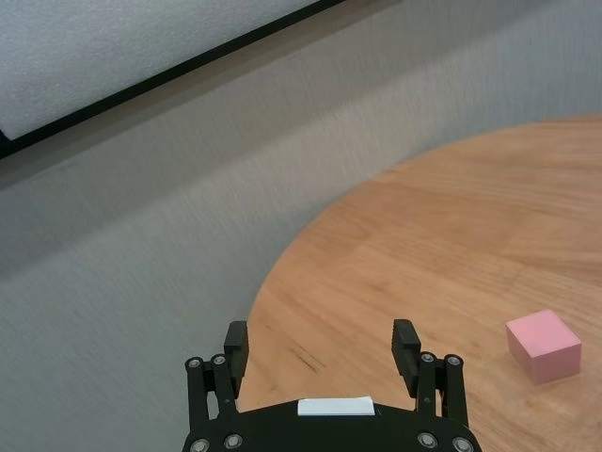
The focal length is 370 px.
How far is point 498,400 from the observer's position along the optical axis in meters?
0.241

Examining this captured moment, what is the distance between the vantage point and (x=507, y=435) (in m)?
0.223

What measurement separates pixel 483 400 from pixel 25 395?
575 millimetres

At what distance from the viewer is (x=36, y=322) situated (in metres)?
0.472

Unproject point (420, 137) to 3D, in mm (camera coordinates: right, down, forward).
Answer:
(193, -143, 573)

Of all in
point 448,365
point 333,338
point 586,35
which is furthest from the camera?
point 586,35

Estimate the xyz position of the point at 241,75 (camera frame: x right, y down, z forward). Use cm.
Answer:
(-6.8, -18.7, 44.8)

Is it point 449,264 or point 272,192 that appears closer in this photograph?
point 449,264

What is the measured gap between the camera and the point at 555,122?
1.622ft

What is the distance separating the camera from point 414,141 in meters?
0.571

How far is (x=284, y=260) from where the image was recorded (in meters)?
0.472

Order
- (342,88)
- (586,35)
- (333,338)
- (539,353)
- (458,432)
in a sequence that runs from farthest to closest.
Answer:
(586,35), (342,88), (333,338), (539,353), (458,432)

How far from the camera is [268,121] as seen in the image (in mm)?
481

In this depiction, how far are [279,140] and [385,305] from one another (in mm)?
265

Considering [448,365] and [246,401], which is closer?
[448,365]

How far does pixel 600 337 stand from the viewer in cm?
25.0

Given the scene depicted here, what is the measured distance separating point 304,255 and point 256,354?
0.484 ft

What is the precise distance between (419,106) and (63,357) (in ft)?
2.040

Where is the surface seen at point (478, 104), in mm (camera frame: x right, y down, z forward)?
(290, -200, 586)

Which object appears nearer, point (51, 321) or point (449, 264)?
point (449, 264)

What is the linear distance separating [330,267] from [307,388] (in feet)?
0.497

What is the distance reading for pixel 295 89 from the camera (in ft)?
1.569

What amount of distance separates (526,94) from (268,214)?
477 millimetres
